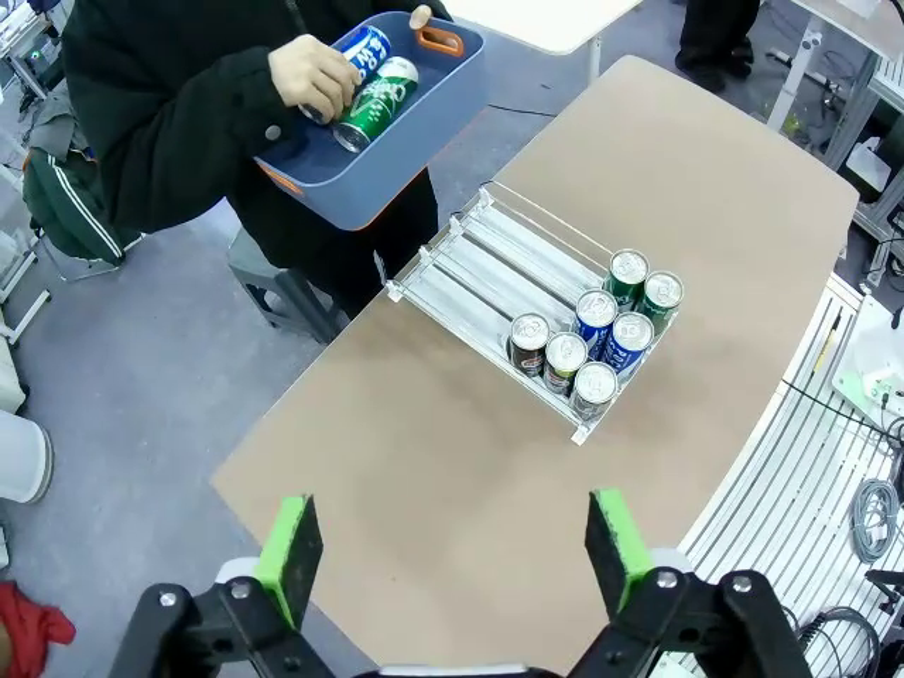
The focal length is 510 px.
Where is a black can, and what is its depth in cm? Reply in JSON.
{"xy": [528, 338], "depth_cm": 62.1}
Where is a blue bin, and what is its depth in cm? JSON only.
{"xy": [346, 187], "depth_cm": 48.9}
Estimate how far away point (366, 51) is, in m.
0.551
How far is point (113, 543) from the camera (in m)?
1.572
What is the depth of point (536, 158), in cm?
87.1
